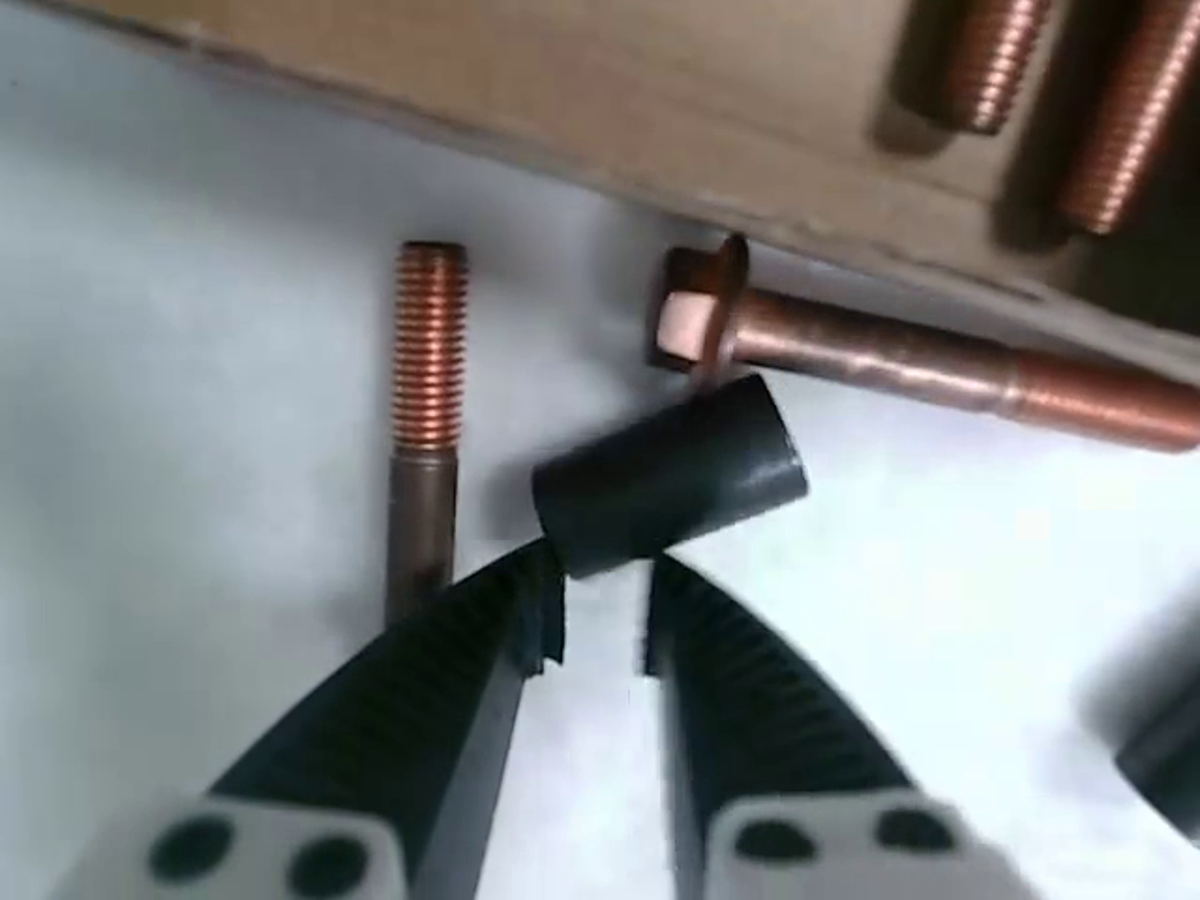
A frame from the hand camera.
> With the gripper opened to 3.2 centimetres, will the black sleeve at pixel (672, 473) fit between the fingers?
yes
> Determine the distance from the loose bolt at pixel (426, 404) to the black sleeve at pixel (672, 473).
3.5 centimetres
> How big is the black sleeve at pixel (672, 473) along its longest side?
3.7 centimetres
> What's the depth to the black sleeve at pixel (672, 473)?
11.6 centimetres
